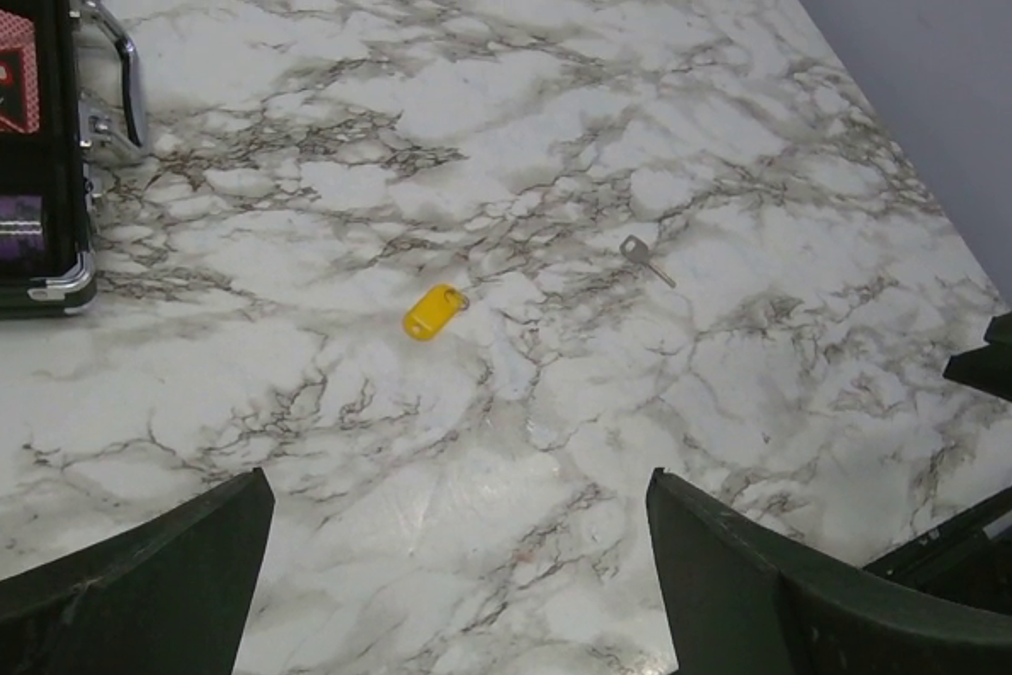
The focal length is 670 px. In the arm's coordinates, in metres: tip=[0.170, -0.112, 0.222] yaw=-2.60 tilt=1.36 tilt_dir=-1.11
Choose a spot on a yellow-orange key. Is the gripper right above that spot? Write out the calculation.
Yellow-orange key: at (441, 301)
Where the gripper would land: (324, 632)
Offset right in the image ≈ 0.052 m
Offset up in the image ≈ 0.206 m
Image right, in the arm's axes = (cos(yaw), sin(yaw)) = (cos(-2.60), sin(-2.60)) = (-0.857, -0.516)
Image up, in the arm's axes = (-sin(yaw), cos(yaw)) = (0.516, -0.857)
Move = offset right × image right + offset up × image up = 0.052 × (-0.857, -0.516) + 0.206 × (0.516, -0.857) = (0.062, -0.203) m
New position = tip + move = (0.170, -0.112) + (0.062, -0.203) = (0.232, -0.315) m
Distance to move = √(0.062² + (-0.203)²) = 0.212 m
Lined up (within 0.02 m)? 0.212 ≥ 0.02, so no
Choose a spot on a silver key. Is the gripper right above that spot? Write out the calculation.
Silver key: at (635, 250)
Where the gripper would land: (324, 632)
Offset right in the image ≈ 0.206 m
Offset up in the image ≈ 0.295 m
Image right, in the arm's axes = (cos(yaw), sin(yaw)) = (cos(-2.60), sin(-2.60)) = (-0.857, -0.516)
Image up, in the arm's axes = (-sin(yaw), cos(yaw)) = (0.516, -0.857)
Move = offset right × image right + offset up × image up = 0.206 × (-0.857, -0.516) + 0.295 × (0.516, -0.857) = (-0.024, -0.359) m
New position = tip + move = (0.170, -0.112) + (-0.024, -0.359) = (0.146, -0.471) m
Distance to move = √((-0.024)² + (-0.359)²) = 0.360 m
Lined up (within 0.02 m)? 0.360 ≥ 0.02, so no
